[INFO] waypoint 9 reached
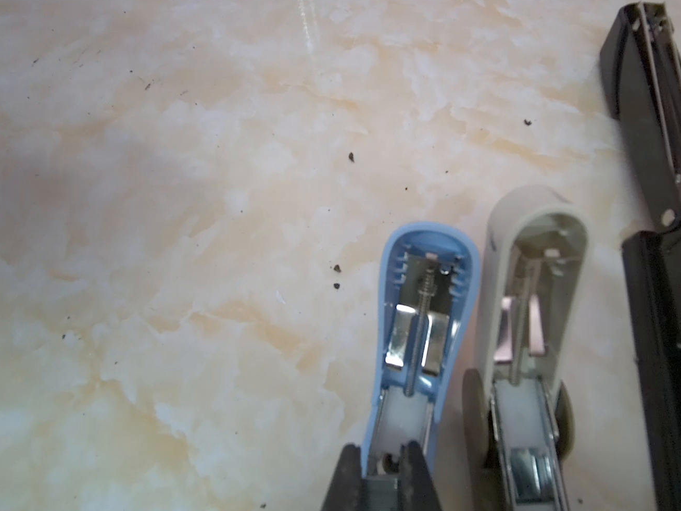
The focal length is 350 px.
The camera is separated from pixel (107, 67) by 25.6 cm.
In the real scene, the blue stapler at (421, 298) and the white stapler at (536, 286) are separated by 3.1 cm, point to point.
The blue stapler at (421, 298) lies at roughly 9.1 cm from the camera.
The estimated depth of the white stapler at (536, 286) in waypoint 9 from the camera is 8.9 cm.
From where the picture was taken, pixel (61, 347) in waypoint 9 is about 15.6 cm away.
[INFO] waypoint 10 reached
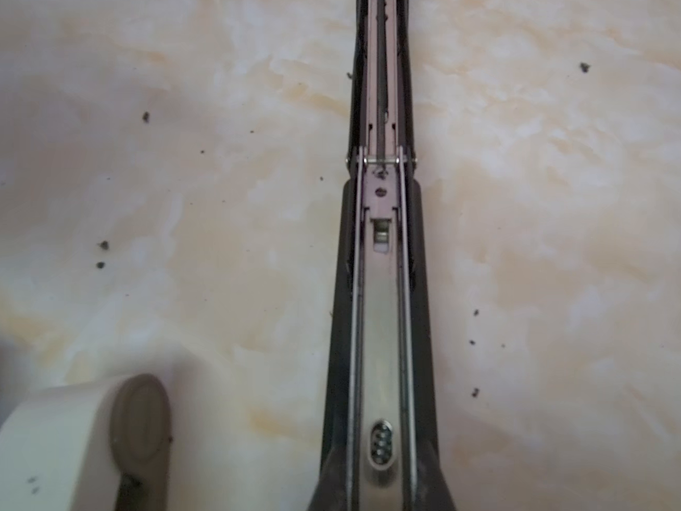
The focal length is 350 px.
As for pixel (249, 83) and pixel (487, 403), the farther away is pixel (249, 83).
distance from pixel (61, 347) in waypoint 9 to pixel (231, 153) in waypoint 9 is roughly 11.3 cm
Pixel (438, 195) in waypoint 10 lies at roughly 14.7 cm from the camera.
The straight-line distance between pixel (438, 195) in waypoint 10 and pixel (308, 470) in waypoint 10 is 10.8 cm.
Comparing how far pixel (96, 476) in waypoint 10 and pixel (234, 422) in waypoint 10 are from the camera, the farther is pixel (234, 422) in waypoint 10.
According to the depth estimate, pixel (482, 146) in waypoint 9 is 18.1 cm from the camera.
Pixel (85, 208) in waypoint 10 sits 15.7 cm from the camera.
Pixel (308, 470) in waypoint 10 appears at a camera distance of 10.8 cm.
